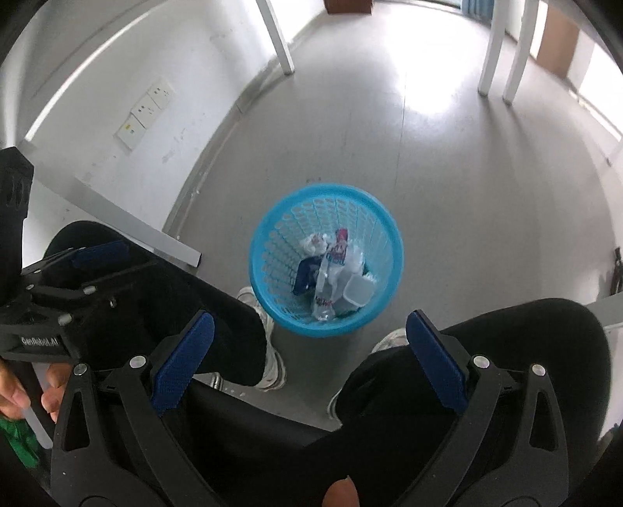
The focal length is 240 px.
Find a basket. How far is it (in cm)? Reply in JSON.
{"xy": [316, 208], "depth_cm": 48.8}
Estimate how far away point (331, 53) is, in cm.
105.9
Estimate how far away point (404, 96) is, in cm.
82.0
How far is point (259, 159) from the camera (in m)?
0.839
